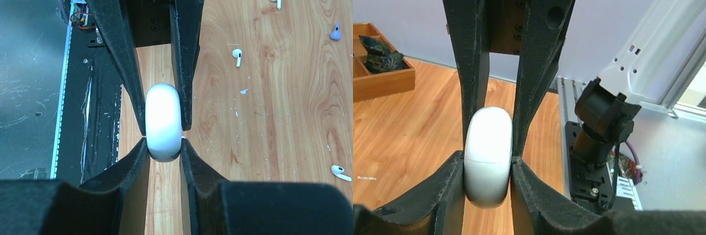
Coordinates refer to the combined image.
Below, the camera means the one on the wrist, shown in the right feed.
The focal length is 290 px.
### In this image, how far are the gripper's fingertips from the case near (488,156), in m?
Approximately 0.031 m

